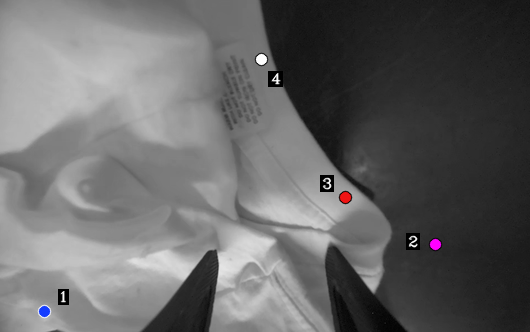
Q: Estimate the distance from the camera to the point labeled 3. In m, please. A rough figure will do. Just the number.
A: 0.08
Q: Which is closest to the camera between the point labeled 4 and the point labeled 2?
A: point labeled 4
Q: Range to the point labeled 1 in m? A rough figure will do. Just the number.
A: 0.12
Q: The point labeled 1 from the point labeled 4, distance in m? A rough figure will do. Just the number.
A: 0.18
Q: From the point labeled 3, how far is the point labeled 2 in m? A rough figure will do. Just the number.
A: 0.05
